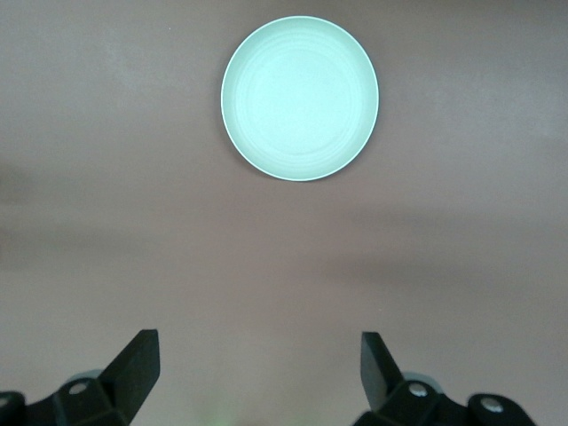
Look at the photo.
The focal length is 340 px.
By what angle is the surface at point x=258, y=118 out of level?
4°.
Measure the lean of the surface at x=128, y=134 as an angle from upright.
90°.
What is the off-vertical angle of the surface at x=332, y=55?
73°.
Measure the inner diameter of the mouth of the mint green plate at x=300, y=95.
21.3 cm.
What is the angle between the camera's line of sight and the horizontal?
76°.
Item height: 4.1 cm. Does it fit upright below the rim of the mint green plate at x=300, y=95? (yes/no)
No.
